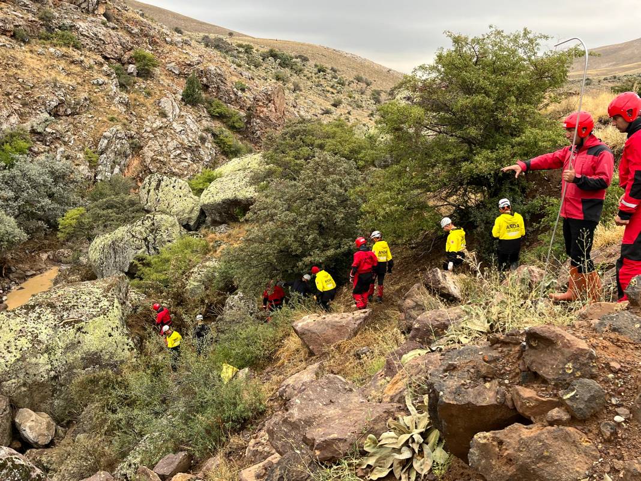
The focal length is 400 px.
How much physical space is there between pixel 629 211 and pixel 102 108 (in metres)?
30.7

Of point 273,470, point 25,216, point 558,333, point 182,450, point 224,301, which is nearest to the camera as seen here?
point 558,333

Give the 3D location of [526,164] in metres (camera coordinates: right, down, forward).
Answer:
(2.26, -0.83, 4.43)

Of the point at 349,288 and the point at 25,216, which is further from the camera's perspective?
the point at 25,216

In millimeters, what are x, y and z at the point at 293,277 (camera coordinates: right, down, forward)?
(-697, 971, 10570)

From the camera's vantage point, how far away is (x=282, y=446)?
147 inches

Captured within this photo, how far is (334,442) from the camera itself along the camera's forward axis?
3.08m

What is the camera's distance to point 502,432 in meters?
2.32

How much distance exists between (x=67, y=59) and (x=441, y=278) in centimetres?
3220

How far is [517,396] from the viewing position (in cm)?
242

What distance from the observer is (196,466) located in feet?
16.7

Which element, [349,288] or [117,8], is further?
[117,8]

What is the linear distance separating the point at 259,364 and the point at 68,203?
2018cm

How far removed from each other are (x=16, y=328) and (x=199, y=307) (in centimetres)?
459

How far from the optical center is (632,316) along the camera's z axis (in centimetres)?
264

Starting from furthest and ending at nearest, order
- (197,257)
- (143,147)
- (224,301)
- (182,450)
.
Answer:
(143,147) > (197,257) > (224,301) > (182,450)

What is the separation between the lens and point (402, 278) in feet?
29.9

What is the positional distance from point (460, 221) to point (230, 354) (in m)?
5.71

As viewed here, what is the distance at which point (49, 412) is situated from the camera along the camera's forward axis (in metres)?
9.01

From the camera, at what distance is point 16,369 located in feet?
29.1

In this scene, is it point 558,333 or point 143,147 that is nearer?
point 558,333

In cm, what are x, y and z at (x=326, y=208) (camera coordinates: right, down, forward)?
(15, -83, 1034)

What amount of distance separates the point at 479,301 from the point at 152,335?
887cm
